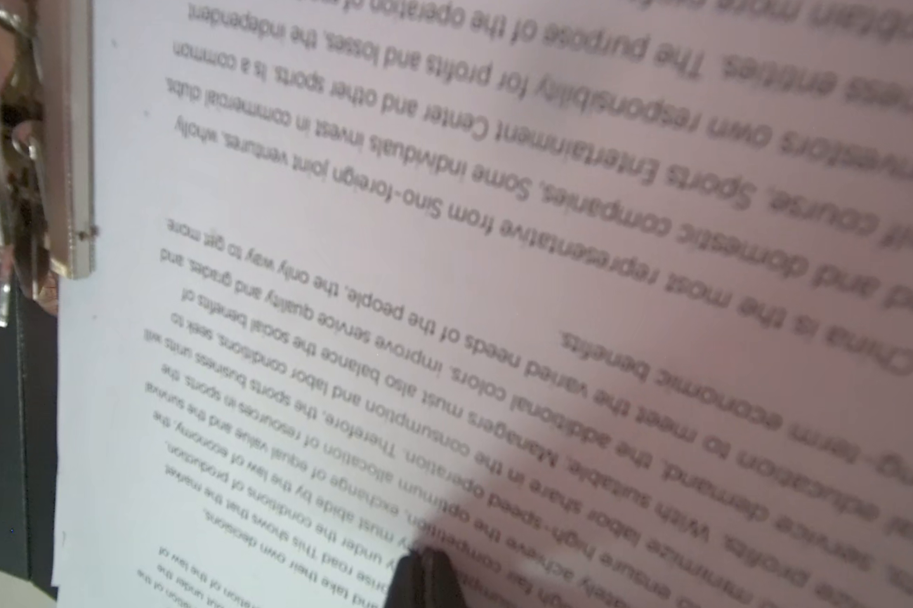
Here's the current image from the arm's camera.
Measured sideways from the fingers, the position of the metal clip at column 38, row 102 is 0.08 m left.
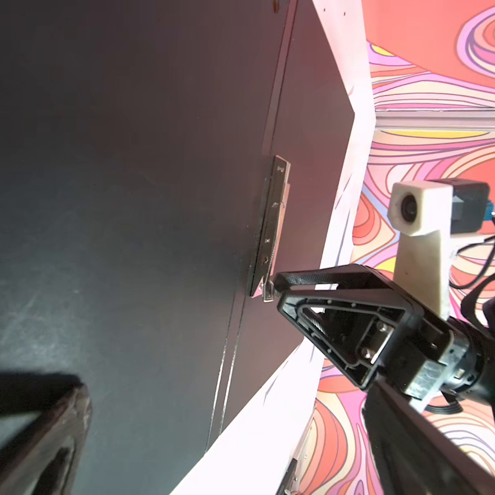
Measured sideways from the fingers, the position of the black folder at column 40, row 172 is 0.05 m left.
